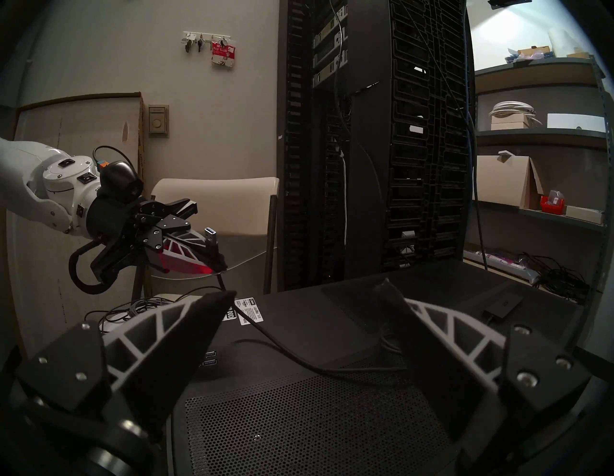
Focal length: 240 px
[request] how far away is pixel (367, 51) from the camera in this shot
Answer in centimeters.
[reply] Approximately 46.6 centimeters.
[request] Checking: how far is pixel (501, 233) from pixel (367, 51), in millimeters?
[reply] It's about 1298 millimeters.
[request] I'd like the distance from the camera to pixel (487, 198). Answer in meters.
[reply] Its depth is about 1.104 meters.
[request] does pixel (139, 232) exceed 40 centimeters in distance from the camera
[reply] No.
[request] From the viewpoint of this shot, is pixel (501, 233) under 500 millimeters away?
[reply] No.
